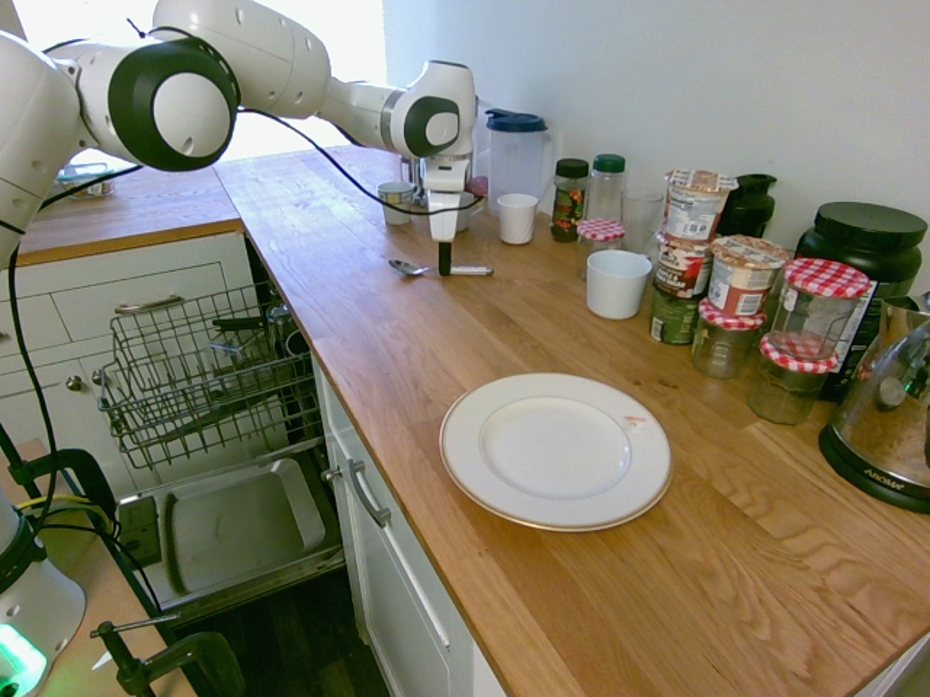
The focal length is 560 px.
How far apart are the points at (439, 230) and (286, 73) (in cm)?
34.6
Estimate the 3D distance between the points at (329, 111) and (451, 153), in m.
0.193
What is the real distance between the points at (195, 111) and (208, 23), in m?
0.111
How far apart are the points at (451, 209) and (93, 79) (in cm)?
50.0
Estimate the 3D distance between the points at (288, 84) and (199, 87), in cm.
14.1
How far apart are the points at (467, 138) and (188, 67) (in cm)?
49.1
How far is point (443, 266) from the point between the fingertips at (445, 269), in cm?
1.6
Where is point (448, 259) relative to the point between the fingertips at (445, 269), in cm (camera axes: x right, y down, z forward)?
0.6, -1.4, -2.7
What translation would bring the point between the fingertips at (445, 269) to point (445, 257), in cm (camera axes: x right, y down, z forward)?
0.1, -1.7, -2.9
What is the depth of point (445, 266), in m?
1.019
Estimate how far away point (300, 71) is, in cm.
59.9
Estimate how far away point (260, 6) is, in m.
0.562
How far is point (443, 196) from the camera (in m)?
0.873
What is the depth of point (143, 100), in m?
0.451
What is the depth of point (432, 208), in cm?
87.5
